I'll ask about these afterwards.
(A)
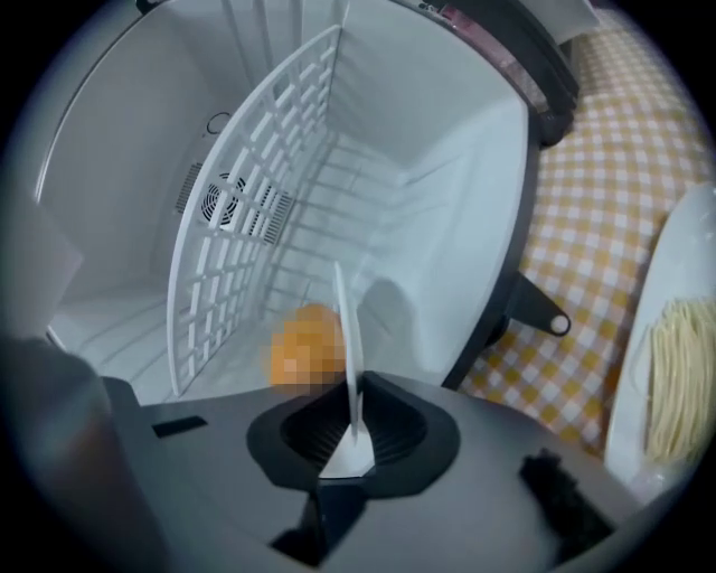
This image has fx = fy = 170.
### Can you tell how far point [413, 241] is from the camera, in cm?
Roughly 16.9 cm

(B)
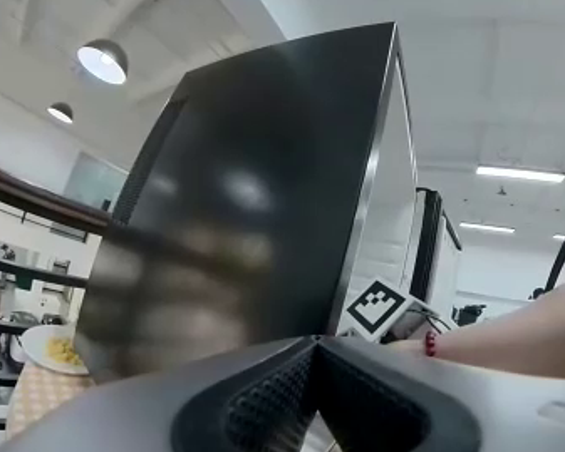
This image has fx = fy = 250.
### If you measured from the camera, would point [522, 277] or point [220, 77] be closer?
Point [220, 77]

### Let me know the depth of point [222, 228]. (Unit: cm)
Roughly 20.6 cm

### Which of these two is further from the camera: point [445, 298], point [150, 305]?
Point [445, 298]

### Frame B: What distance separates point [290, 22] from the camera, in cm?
Roughly 121.2 cm

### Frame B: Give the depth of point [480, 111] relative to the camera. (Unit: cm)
Roughly 262.6 cm

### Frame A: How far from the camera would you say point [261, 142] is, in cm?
Roughly 19.6 cm

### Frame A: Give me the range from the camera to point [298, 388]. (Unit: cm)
Roughly 7.5 cm

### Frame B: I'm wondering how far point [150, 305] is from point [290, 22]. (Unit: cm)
Roughly 159.4 cm

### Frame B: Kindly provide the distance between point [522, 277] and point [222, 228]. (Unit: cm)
Roughly 658.6 cm

